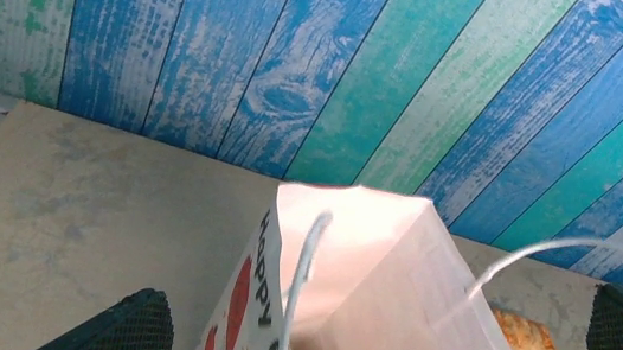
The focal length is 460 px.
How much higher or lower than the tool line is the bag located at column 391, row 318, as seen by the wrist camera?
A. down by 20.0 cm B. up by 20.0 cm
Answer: A
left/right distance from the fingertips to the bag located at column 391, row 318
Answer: Right by 1.0 cm.
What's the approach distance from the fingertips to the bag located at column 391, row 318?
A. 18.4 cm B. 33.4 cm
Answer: A
